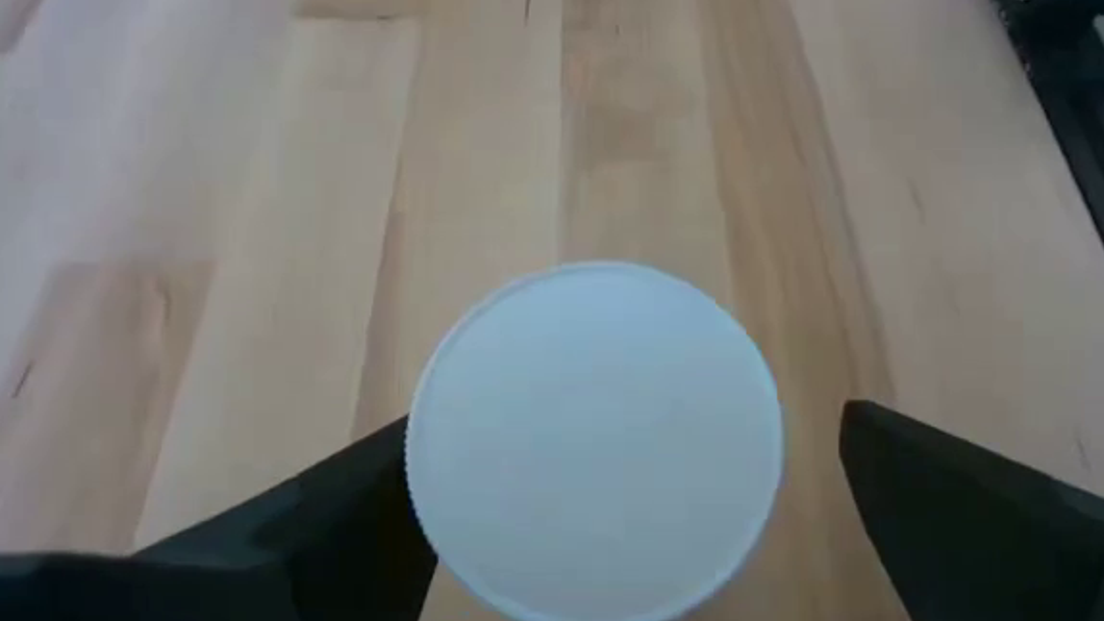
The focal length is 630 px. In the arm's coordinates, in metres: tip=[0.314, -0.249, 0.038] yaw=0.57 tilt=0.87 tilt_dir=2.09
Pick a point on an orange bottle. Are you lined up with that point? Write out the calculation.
Orange bottle: at (593, 437)
Going straight down, the gripper lands at: (655, 424)
Offset right in the picture: about -0.012 m
Offset up in the picture: about -0.014 m
Picture right, in the arm's axes = (cos(yaw), sin(yaw)) = (cos(0.57), sin(0.57)) = (0.842, 0.540)
Picture up, in the arm's axes = (-sin(yaw), cos(yaw)) = (-0.540, 0.842)
Move = offset right * picture right + offset up * picture up = -0.012 * (0.842, 0.540) + (-0.014) * (-0.540, 0.842) = (-0.003, -0.018) m
New position = tip + move = (0.314, -0.249) + (-0.003, -0.018) = (0.311, -0.267) m
Distance to move = sqrt((-0.003)^2 + (-0.018)^2) = 0.018 m
Lined up (within 0.02 m)? 0.018 < 0.02, so yes
